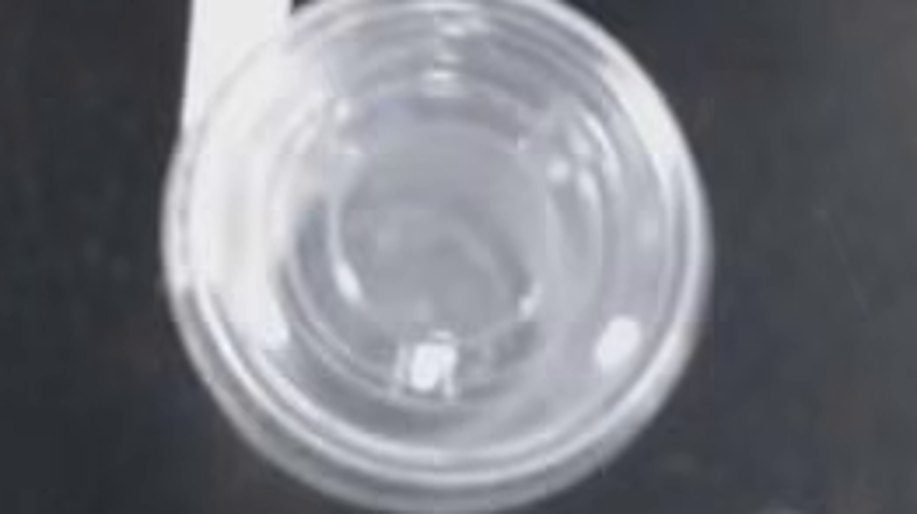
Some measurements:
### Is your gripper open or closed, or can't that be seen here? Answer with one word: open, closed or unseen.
Unseen

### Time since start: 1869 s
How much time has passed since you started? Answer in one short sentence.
1869 seconds have passed since the start.

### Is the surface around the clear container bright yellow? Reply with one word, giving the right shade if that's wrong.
Dark

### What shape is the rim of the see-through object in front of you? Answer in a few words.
Round, like a circle

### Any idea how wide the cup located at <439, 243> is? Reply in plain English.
5.3 cm wide.

